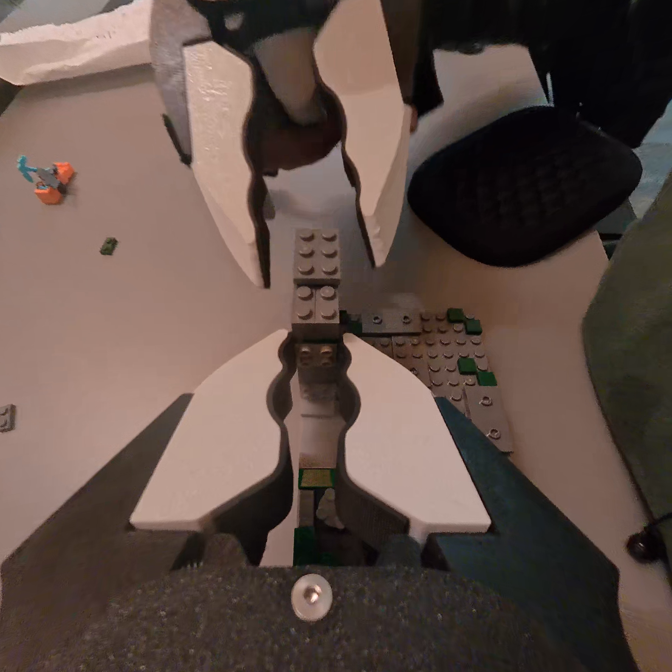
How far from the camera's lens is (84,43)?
0.368 meters

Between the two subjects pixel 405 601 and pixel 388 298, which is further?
pixel 388 298

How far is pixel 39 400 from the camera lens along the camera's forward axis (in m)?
0.207

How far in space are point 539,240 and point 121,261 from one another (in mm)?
316

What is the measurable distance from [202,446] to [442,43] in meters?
0.254

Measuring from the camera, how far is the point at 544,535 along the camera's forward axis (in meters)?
0.061

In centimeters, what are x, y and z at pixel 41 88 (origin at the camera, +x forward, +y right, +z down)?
(39.1, -33.5, -27.6)

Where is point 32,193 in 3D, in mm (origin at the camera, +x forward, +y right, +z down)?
(305, -277, -127)

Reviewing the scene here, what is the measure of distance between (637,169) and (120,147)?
0.456 m

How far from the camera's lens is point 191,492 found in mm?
64

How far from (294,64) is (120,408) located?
0.208 metres

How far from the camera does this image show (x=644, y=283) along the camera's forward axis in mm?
212

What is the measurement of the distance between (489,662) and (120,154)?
428 mm

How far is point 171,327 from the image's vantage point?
237mm

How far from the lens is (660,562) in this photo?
6.83 inches

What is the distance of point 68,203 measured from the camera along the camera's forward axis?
299 millimetres

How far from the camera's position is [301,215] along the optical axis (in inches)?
11.61

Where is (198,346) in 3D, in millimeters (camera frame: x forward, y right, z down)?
(230, -96, 9)

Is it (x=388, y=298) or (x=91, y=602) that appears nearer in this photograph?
(x=91, y=602)

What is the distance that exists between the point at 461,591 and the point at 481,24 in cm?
28.6
